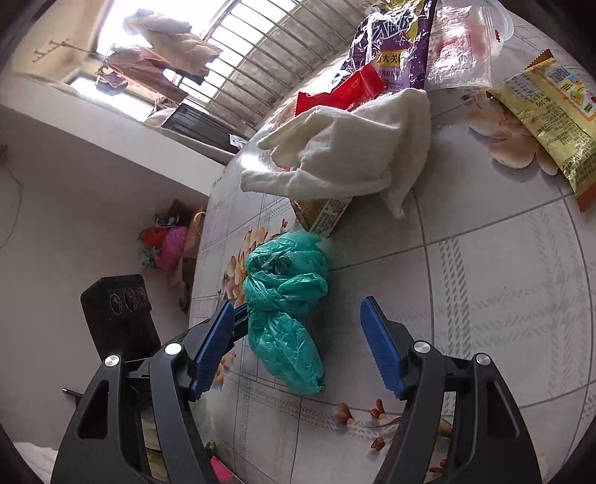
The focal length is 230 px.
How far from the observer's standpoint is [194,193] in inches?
48.05

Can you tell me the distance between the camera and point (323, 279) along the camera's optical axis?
14.2cm

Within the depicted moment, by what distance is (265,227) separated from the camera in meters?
0.281

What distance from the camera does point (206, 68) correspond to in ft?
4.693

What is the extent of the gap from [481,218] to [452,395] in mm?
99

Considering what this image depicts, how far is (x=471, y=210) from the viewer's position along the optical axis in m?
0.106

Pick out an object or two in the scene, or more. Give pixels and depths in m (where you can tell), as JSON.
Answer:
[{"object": "yellow snack packet", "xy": [551, 123]}, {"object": "white cloth", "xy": [346, 149], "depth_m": 0.136}, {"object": "clear plastic tub", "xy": [505, 22]}]

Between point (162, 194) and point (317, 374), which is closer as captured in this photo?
point (317, 374)

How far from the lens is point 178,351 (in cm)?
7.1

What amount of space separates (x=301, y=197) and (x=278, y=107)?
2.298 meters

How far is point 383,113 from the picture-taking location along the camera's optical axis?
0.427 ft

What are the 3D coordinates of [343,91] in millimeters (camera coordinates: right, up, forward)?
(50, 165, 199)

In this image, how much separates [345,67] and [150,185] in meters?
1.277

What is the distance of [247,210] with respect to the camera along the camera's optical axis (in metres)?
0.341

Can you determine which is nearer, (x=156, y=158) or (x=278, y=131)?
(x=278, y=131)

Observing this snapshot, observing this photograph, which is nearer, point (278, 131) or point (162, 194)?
point (278, 131)

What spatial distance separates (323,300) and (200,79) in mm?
2168

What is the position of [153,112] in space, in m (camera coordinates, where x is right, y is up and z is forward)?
(-1.501, 1.411, 1.754)
